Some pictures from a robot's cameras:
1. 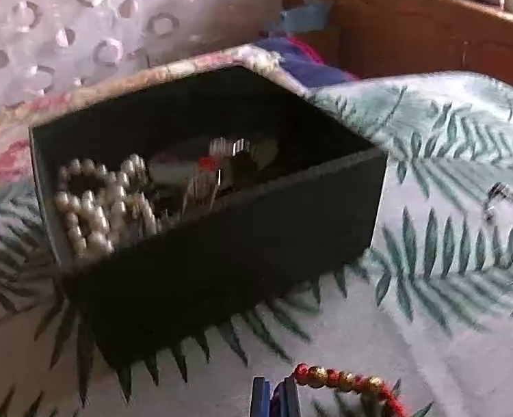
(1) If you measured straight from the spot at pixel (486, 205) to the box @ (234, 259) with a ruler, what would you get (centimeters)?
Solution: 16.2 centimeters.
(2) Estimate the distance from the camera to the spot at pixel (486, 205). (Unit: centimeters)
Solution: 22.2 centimeters.
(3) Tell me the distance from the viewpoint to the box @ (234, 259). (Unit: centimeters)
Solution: 14.7 centimeters.
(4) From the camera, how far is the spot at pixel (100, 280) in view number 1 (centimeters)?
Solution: 12.1 centimeters.
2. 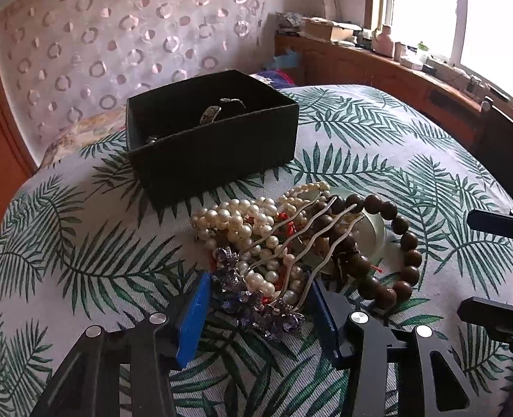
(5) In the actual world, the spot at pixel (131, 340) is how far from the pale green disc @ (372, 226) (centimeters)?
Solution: 16.0 centimeters.
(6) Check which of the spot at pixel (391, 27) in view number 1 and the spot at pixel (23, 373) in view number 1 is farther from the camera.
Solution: The spot at pixel (391, 27) in view number 1.
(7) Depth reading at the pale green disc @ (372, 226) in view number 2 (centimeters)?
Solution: 15.1 centimeters.
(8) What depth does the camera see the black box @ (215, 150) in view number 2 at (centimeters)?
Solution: 15.3 centimeters.
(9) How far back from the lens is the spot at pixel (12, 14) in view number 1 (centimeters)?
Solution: 147.6 centimeters.
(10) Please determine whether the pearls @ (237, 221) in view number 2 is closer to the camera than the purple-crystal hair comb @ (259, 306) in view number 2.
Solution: No.
